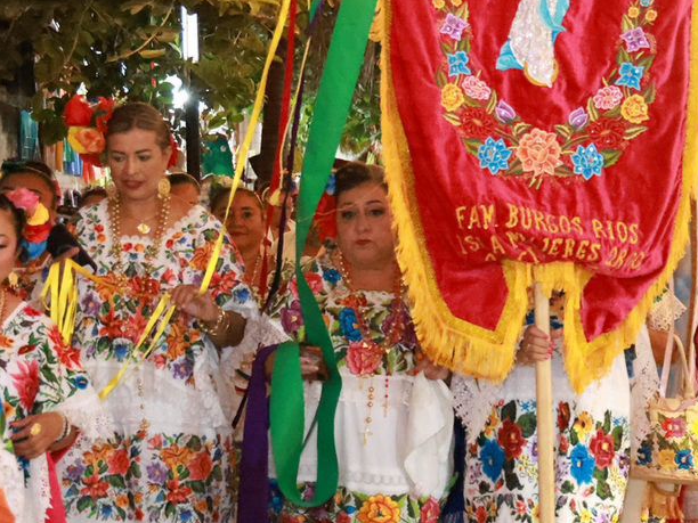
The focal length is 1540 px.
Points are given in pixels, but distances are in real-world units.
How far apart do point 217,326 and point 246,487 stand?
519 millimetres

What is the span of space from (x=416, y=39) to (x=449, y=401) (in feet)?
3.56

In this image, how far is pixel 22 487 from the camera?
151 inches

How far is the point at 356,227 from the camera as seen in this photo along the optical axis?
467 centimetres

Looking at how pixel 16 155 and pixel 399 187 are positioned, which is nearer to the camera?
pixel 399 187

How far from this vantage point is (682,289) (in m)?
5.90

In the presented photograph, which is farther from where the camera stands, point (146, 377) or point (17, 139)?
point (17, 139)

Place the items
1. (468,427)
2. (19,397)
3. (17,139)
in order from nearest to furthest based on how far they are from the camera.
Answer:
(19,397) → (468,427) → (17,139)

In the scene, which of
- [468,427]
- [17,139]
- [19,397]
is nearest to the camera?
[19,397]

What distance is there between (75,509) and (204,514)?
39 centimetres

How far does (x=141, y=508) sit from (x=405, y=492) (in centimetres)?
80

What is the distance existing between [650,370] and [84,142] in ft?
6.92

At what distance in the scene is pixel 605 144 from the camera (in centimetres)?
447

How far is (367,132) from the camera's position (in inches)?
378

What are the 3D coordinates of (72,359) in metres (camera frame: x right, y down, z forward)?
(-0.73, 0.26, 4.06)

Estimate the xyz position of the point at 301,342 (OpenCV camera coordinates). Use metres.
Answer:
(-0.14, 0.24, 4.64)

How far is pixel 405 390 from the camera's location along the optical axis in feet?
15.1

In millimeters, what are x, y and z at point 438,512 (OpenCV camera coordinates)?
(270, 755, 4633)

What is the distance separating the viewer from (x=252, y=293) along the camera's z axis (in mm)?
4840

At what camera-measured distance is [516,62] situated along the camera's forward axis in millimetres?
4459

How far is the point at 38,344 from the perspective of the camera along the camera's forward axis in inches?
157

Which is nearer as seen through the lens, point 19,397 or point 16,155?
point 19,397

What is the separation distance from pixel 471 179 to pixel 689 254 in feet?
4.14
